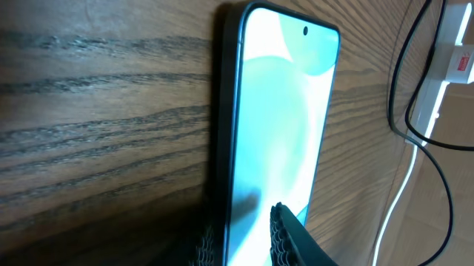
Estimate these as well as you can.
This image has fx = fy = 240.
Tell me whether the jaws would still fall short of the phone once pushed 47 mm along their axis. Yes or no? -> no
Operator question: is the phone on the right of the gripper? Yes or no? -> yes
